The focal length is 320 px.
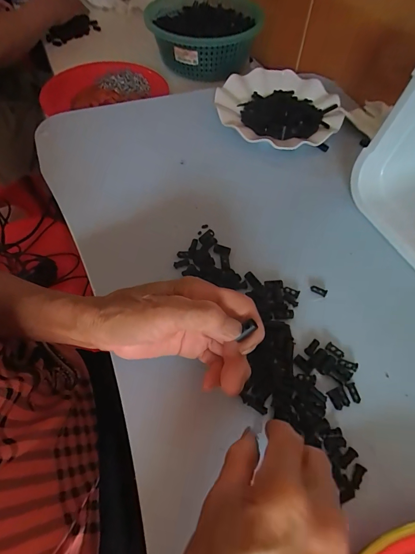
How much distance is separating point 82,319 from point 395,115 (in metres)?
0.354

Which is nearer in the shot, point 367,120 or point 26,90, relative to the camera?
point 367,120

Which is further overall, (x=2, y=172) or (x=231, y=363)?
(x=2, y=172)

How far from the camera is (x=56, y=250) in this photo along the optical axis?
653 mm

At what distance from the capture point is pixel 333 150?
1.465 ft

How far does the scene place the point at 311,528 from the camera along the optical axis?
5.75 inches

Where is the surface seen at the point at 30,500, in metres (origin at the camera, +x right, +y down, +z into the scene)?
(-0.145, 0.184, 0.265)

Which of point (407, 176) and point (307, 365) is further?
point (407, 176)

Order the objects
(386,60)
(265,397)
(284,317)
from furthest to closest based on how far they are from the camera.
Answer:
(386,60)
(284,317)
(265,397)

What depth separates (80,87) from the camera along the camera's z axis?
2.106 ft

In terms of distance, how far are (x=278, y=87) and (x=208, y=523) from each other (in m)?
0.550

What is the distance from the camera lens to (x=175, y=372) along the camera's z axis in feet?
0.935

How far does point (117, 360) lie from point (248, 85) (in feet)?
1.494

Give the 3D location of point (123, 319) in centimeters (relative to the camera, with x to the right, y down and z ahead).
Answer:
(-5.6, 2.9, 21.6)

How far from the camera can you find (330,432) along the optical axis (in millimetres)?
254

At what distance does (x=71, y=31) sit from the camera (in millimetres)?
829

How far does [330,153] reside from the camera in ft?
1.471

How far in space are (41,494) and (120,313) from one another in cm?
19.4

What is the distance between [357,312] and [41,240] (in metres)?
0.611

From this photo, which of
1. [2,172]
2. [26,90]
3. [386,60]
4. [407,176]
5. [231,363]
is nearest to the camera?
[231,363]

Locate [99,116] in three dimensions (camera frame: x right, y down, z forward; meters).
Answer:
(-0.167, -0.248, 0.498)

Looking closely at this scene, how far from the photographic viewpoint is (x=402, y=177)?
0.387 meters

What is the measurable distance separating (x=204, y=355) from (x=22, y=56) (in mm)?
1103
